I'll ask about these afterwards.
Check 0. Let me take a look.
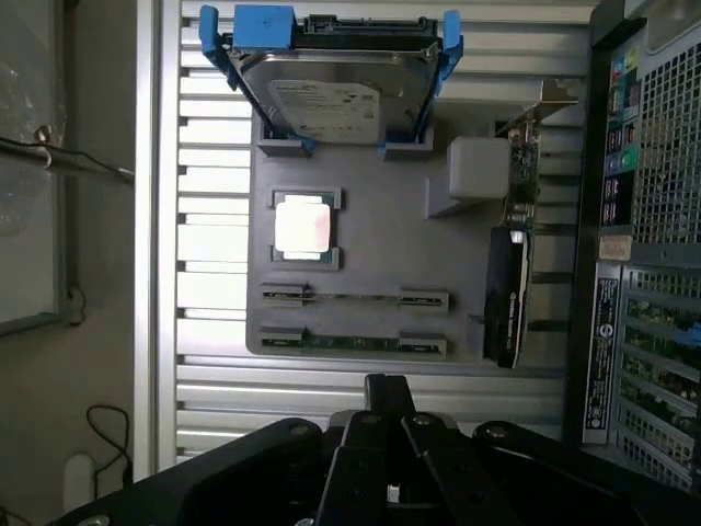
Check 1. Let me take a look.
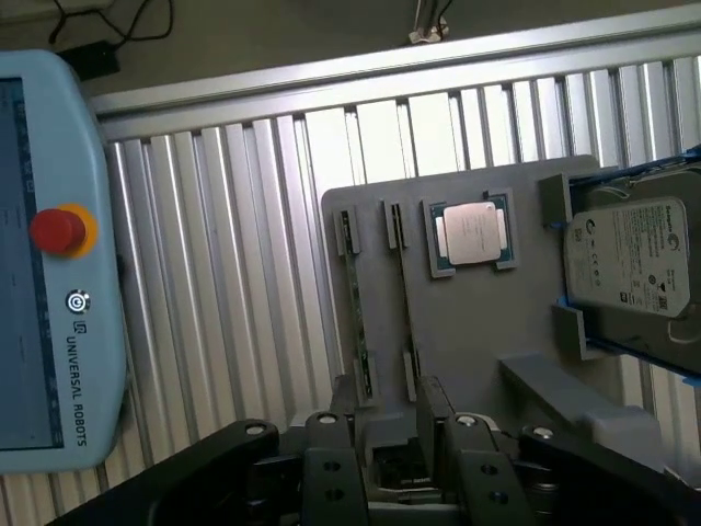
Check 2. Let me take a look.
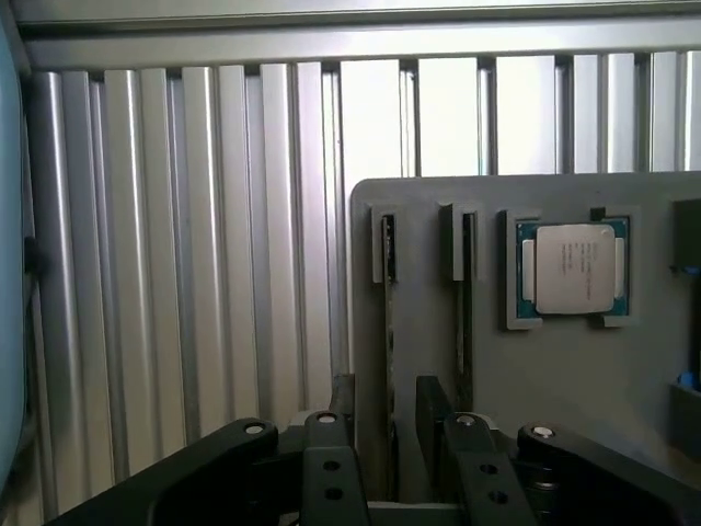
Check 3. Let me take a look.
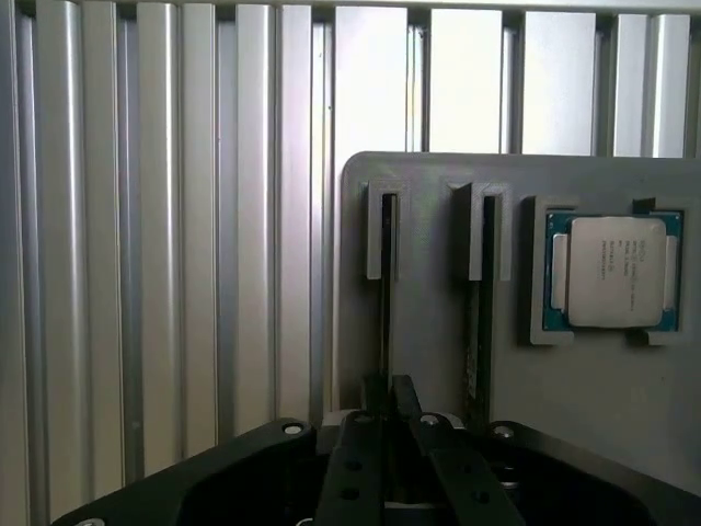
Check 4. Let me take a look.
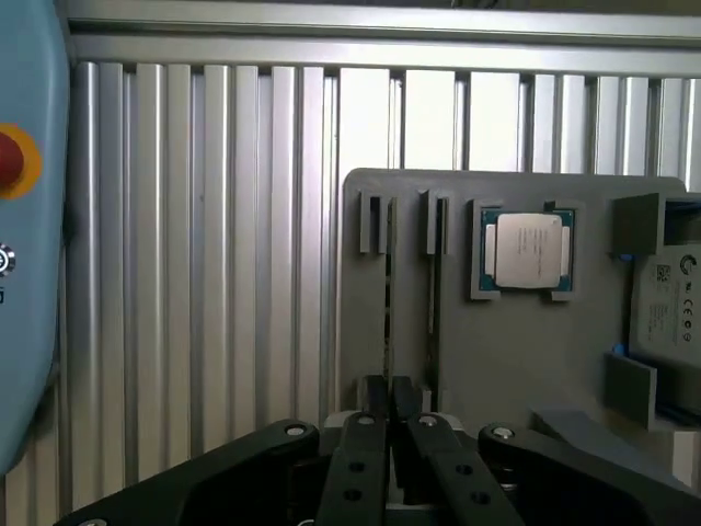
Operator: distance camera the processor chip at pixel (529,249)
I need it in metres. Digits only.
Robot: 0.24
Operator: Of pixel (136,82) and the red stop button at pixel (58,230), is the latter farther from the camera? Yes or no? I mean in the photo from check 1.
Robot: No
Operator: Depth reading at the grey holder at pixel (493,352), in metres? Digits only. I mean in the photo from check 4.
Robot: 0.26
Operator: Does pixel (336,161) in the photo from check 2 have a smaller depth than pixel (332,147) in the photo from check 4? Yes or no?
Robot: Yes
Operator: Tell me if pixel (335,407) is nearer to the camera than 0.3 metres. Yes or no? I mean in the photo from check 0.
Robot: No
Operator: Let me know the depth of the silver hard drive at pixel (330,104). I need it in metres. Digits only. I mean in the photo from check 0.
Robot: 0.25
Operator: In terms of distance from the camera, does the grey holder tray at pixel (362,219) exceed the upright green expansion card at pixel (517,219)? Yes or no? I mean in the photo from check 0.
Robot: Yes
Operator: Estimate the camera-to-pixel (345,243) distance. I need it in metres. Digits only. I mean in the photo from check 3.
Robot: 0.18
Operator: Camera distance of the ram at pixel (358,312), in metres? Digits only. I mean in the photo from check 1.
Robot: 0.32
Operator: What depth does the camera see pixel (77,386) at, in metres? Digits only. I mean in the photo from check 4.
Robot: 0.26
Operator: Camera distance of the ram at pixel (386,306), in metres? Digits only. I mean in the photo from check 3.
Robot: 0.17
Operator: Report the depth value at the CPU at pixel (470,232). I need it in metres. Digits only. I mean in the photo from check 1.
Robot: 0.31
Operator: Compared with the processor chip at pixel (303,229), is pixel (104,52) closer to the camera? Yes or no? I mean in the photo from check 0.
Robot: No
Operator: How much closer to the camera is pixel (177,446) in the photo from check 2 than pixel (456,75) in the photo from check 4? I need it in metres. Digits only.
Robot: 0.03
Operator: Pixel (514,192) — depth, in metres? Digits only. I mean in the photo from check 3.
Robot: 0.17
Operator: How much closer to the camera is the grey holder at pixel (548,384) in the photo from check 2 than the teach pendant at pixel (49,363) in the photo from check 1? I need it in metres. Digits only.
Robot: 0.09
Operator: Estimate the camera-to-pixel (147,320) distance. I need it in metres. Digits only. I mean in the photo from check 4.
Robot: 0.26
